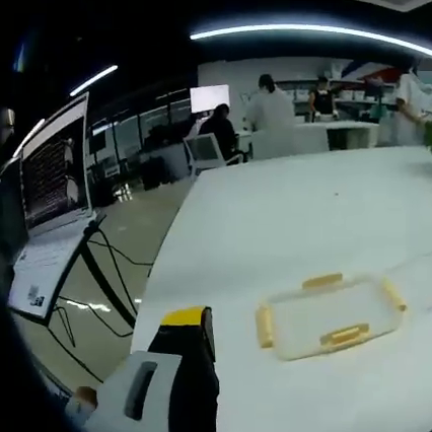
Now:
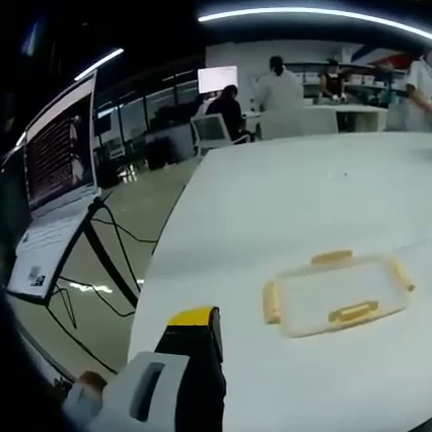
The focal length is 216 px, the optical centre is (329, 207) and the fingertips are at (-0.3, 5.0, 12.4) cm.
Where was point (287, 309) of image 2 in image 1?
[279, 334]
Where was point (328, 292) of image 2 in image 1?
[319, 316]
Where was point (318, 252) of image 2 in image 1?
[310, 276]
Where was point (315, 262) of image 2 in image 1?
[307, 286]
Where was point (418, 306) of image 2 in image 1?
[410, 326]
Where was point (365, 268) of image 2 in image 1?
[356, 290]
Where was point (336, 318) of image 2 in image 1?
[327, 342]
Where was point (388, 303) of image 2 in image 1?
[379, 325]
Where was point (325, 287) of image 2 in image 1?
[316, 311]
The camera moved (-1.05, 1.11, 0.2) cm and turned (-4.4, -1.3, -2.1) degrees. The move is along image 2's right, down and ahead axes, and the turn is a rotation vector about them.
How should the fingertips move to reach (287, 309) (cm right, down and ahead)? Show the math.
Match in image 1: (279, 334)
Lens distortion: too large to triangulate
Depth ≈ 25.5 cm
Right of the camera ≈ -5.4 cm
Down from the camera ≈ 13.2 cm
Offset = (right, down, depth) − fingertips = (-5.4, 13.2, 25.5) − (-0.3, 5.0, 12.4) = (-5.1, 8.2, 13.1) cm
Is that point where the fingertips would close? no
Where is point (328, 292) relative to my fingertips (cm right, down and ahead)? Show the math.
Match in image 1: (319, 316)
Lens distortion: too large to triangulate
Depth ≈ 28.2 cm
Right of the camera ≈ -0.1 cm
Down from the camera ≈ 11.7 cm
Offset = (right, down, depth) − fingertips = (-0.1, 11.7, 28.2) − (-0.3, 5.0, 12.4) = (0.2, 6.7, 15.8) cm
Is that point where the fingertips would close? no
